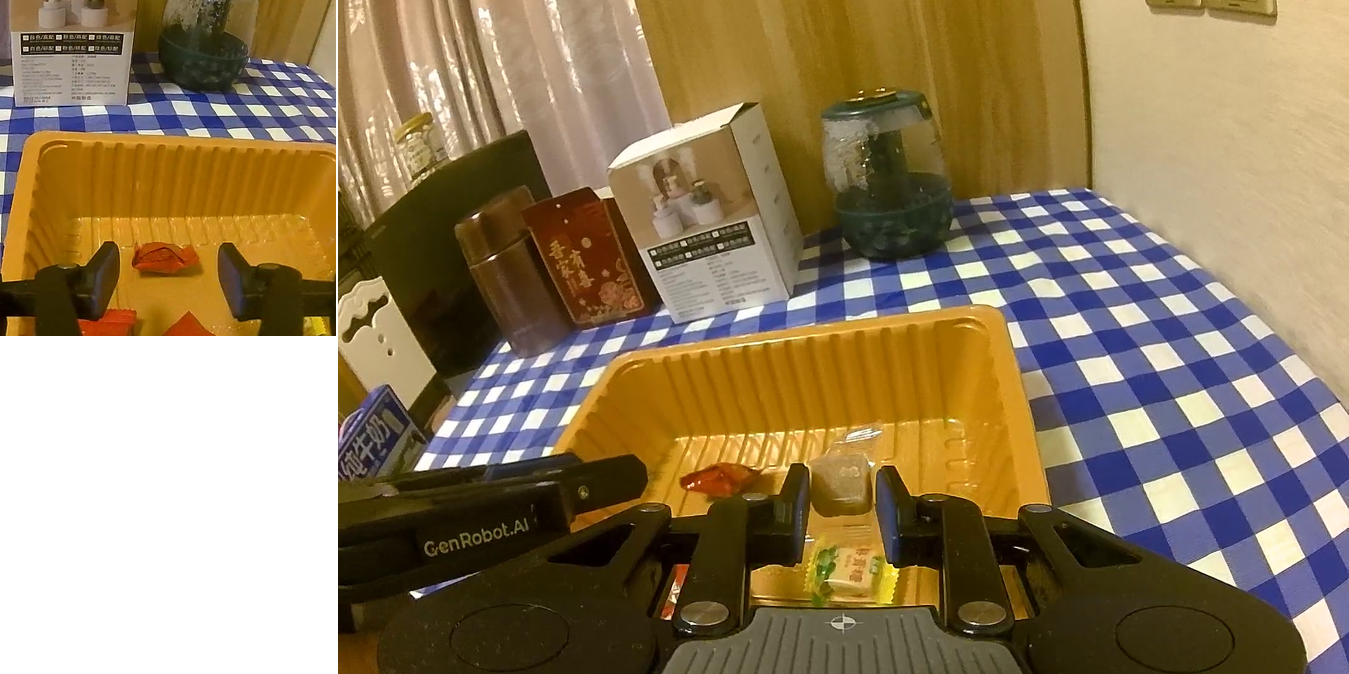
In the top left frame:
To fit around the red wrapped candy at x=163, y=258, the fingers should spread 23 mm.
Between the orange plastic tray at x=180, y=140 and the white product box at x=77, y=22, the lens is nearest to the orange plastic tray.
